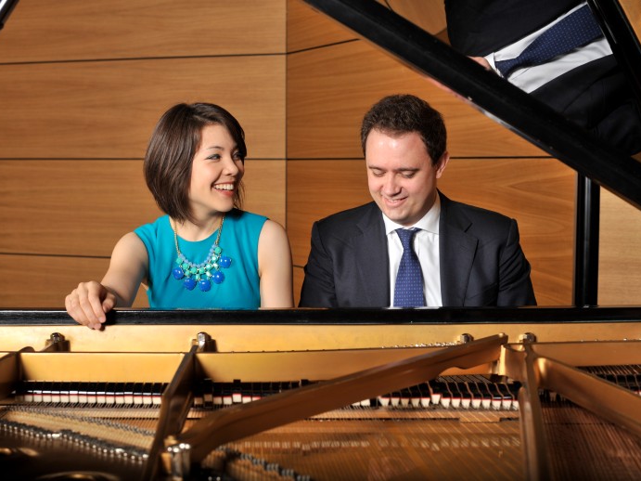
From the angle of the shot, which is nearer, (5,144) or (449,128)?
(449,128)

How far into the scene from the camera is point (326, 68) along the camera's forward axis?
158 inches

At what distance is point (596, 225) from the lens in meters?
2.88

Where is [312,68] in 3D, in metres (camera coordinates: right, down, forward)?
(-0.05, -1.03, 4.05)

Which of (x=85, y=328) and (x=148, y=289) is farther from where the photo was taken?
(x=148, y=289)

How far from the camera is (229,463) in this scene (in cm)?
104

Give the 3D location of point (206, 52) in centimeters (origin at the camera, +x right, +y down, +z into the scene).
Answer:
(-70, -116, 417)

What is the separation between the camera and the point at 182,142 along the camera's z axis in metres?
2.13

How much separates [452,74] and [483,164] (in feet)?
7.66

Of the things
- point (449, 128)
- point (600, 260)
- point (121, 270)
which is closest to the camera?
point (121, 270)

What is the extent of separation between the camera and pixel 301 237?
414cm

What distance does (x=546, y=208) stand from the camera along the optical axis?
10.8 ft

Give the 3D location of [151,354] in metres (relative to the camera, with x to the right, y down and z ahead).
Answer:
(-0.32, 0.22, 1.28)

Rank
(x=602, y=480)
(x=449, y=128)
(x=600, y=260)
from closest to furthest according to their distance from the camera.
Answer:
(x=602, y=480) < (x=600, y=260) < (x=449, y=128)

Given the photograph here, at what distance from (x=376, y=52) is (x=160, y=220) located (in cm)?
201

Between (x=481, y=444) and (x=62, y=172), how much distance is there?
12.8 ft

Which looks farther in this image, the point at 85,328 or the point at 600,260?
the point at 600,260

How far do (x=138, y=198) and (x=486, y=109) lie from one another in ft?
11.2

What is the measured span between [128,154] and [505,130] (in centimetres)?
235

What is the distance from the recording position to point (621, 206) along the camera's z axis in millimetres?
2910

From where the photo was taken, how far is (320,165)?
160 inches

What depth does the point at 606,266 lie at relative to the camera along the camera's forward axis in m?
3.00
